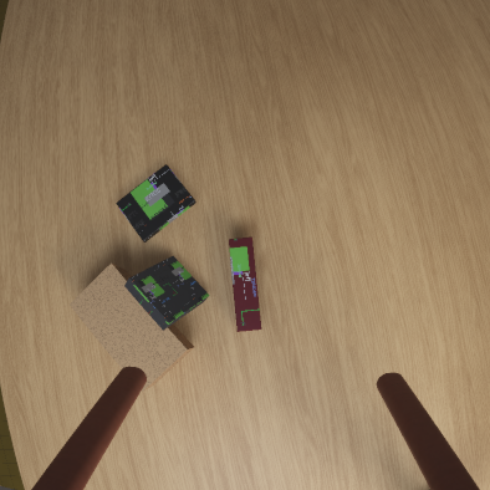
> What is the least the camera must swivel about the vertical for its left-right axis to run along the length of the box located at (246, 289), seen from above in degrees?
85
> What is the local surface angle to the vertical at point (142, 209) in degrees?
90
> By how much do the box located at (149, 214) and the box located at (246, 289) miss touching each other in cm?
6.8
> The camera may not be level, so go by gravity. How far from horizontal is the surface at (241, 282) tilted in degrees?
0
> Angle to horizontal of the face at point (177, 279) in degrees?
50
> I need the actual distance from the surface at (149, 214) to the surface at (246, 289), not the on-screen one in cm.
15.1
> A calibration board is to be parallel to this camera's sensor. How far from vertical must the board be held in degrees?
79
